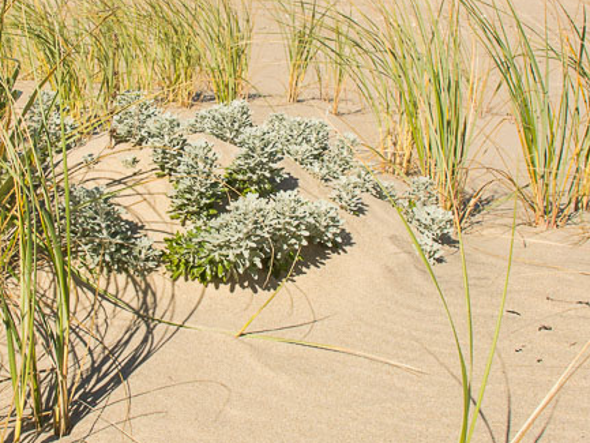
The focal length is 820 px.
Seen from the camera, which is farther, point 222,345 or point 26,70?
point 26,70

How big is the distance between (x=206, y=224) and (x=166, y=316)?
33 cm

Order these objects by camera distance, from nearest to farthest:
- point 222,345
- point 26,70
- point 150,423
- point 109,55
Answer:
point 150,423, point 222,345, point 109,55, point 26,70

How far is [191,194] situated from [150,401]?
2.83 ft

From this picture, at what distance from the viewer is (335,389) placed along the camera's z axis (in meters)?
2.19

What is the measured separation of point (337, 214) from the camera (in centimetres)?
276

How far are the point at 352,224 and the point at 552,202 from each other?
0.85 meters

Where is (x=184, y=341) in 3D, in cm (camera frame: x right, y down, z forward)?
(-32, 34, 234)

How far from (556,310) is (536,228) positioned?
2.45ft

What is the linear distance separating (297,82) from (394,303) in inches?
112

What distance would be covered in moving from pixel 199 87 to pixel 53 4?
1.57 metres

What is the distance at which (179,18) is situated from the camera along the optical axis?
474 centimetres

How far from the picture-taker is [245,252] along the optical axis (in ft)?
8.19

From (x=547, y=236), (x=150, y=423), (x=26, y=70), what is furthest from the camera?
(x=26, y=70)

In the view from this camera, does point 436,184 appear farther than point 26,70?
No

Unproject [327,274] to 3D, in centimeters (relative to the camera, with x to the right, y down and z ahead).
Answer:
(11, 18, 278)

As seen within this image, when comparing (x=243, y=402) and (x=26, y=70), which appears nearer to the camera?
(x=243, y=402)

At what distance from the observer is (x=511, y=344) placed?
2463mm

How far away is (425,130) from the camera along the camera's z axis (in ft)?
11.2

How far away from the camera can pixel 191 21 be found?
4.94 metres

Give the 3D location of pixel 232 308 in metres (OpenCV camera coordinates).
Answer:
(-0.20, 0.27, 2.56)

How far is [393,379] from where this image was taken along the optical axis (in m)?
2.26

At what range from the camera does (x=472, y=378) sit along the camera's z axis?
224cm
